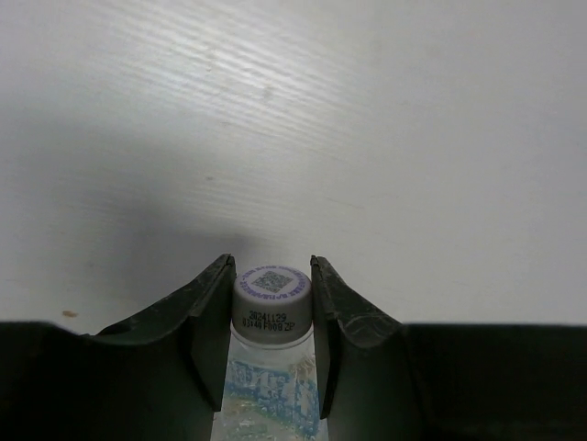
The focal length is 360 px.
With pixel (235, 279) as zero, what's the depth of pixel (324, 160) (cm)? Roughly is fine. 7cm
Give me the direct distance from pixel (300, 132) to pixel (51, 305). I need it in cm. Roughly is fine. 16cm
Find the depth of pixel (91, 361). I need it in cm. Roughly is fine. 4cm
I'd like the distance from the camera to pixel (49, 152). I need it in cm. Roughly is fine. 16cm
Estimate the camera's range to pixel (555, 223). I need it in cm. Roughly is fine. 27cm
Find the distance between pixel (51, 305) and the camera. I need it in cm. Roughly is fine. 18cm
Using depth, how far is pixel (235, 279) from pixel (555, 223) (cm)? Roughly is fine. 26cm
